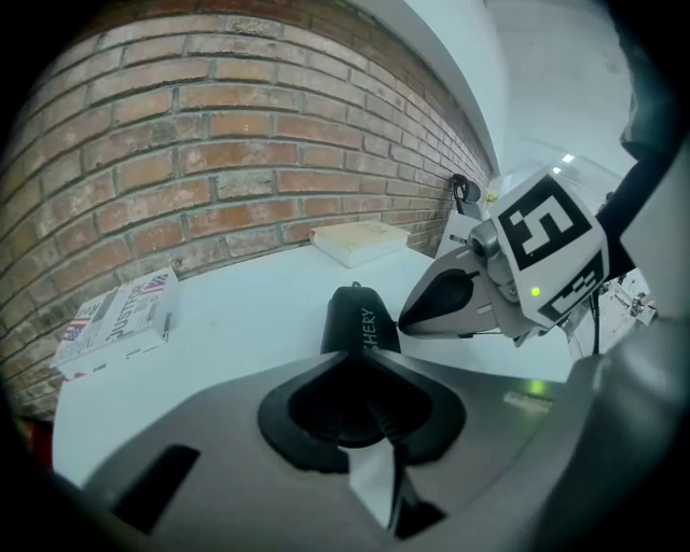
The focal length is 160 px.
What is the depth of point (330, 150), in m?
0.33
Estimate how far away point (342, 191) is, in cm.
41.1
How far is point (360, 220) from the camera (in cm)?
50.2
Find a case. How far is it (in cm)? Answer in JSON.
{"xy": [361, 320], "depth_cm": 14.4}
